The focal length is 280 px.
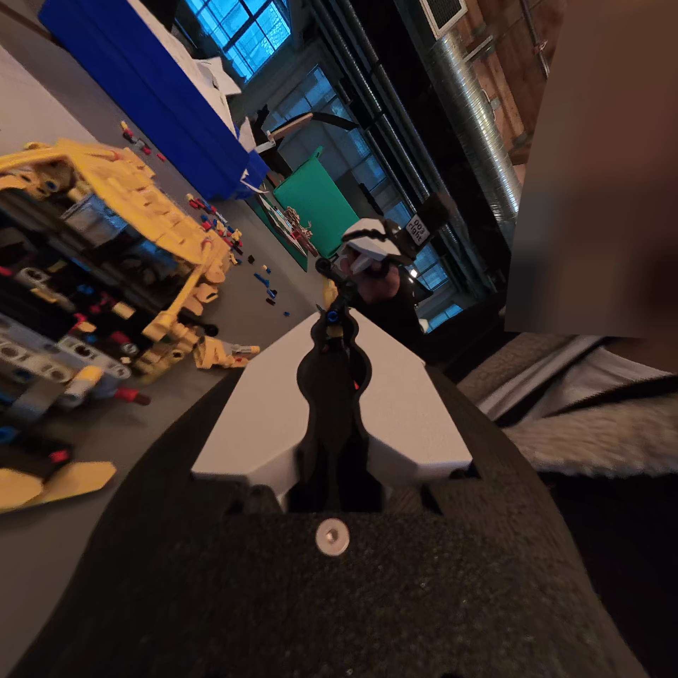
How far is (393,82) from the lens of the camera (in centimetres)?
448.2

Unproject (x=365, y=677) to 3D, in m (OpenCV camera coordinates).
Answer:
(0.003, 0.043, 0.036)

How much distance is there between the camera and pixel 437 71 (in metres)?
2.917

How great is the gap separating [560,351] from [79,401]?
0.393 meters

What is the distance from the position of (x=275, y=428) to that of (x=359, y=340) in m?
0.048

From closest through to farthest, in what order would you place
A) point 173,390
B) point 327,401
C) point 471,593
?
point 471,593
point 173,390
point 327,401

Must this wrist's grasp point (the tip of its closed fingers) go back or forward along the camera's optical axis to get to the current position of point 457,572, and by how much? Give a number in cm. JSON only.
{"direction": "back", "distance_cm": 10.7}

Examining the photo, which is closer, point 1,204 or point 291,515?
point 291,515

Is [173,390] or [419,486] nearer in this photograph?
[419,486]

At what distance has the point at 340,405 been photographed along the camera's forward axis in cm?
32.8

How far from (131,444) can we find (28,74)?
0.369m

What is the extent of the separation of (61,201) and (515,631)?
0.248 meters

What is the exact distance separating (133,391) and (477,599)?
151 mm

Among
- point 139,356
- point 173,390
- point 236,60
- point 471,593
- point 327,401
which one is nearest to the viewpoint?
point 471,593

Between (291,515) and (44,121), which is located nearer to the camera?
(291,515)

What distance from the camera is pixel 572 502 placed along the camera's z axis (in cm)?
21.4

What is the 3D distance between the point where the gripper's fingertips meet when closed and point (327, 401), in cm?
17.8

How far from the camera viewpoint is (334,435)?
0.271m

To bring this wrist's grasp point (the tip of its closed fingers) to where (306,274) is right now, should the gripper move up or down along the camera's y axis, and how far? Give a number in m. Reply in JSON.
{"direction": "up", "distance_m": 0.170}

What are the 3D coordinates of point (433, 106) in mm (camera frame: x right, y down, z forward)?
(1411, -3465, 4232)

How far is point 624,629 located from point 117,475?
0.921 ft

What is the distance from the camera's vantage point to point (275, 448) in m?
0.069

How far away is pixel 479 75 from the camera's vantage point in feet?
10.930

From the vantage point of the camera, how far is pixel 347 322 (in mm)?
127

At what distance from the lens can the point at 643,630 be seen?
0.156 meters

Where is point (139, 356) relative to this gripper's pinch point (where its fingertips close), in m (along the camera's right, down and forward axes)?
(-0.110, 0.024, 0.005)

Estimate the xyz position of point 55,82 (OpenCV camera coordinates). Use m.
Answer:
(-0.292, -0.264, 0.293)
